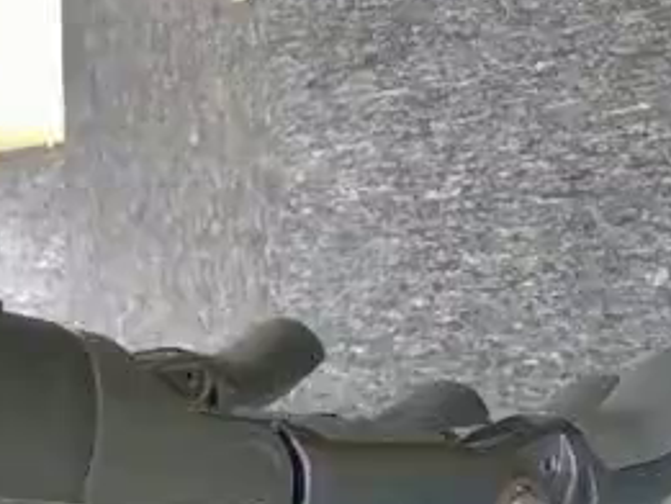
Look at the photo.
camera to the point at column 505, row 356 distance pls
793 mm
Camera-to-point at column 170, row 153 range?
1121 mm
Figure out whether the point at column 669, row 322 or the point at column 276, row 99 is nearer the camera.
the point at column 669, row 322
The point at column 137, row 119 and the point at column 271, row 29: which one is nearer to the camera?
the point at column 271, row 29
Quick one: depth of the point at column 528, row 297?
772 mm
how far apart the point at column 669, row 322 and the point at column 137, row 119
659 mm
